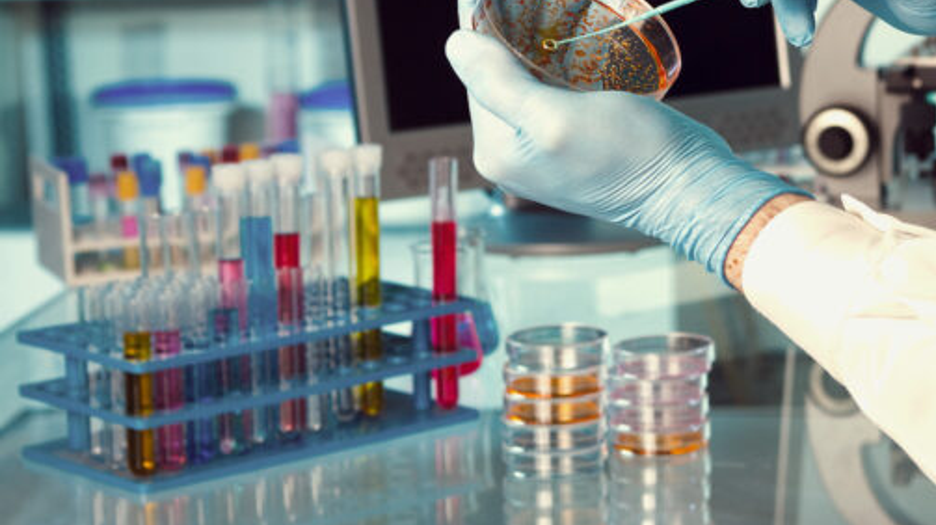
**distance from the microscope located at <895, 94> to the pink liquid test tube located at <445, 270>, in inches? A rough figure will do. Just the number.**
18

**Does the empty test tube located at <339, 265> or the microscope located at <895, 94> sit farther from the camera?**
microscope

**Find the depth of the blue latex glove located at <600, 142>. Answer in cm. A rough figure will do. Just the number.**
102

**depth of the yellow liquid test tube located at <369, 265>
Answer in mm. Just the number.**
1255

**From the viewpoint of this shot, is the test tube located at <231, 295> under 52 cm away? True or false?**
false

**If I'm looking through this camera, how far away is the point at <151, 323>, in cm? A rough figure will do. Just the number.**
116

